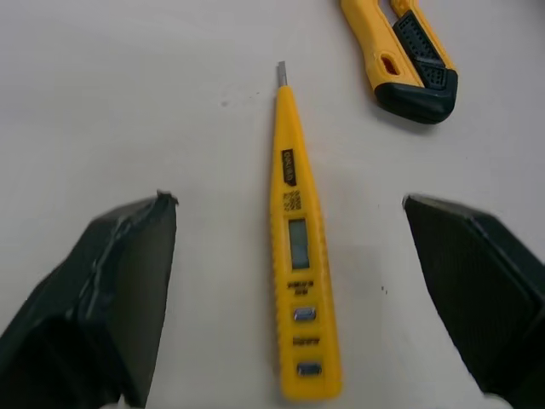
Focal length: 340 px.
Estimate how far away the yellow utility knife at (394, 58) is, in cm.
15.9
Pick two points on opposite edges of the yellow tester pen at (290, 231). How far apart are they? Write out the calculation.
True span ~ 1.7 cm
Edge pixels: (272, 233), (323, 229)
Span in pixels = sqrt((323 - 272)**2 + (233 - 229)**2) = 51 px
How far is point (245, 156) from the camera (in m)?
0.131
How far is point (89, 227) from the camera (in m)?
0.067
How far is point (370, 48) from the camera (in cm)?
15.3
